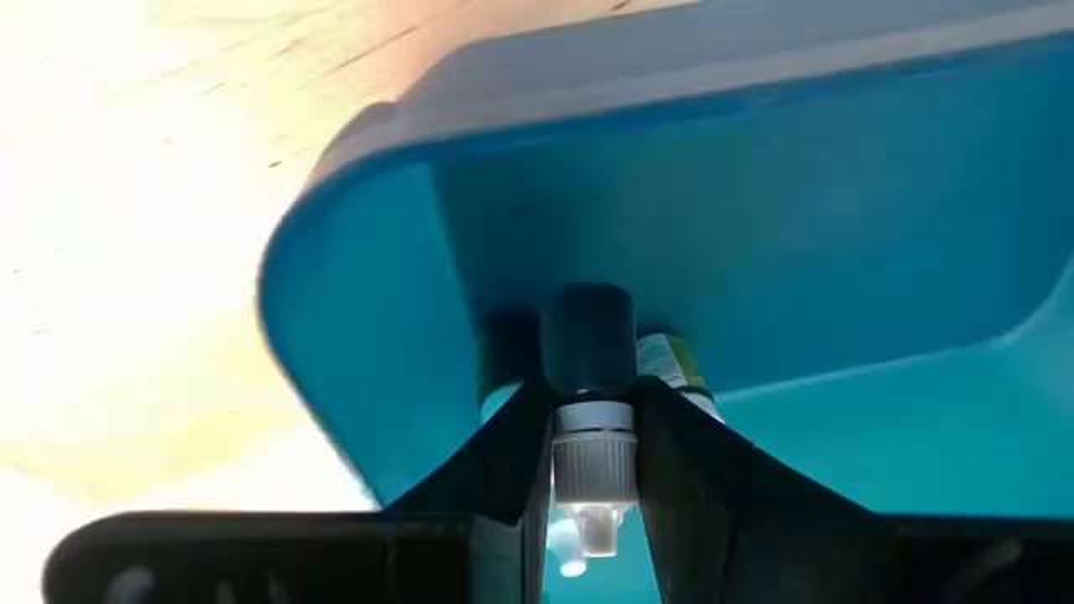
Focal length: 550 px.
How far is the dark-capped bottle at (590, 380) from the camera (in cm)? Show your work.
Physical size: about 5.1 cm
Edge pixels: (585, 282), (599, 557)
Size in pixels = sqrt((599 - 585)^2 + (557 - 282)^2) = 275 px
Depth = focal length * physical size / size in pixels = 550 * 5.1 / 275 = 10.2 cm
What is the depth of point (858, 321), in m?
0.16
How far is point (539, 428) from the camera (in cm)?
8.0
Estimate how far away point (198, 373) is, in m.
0.14
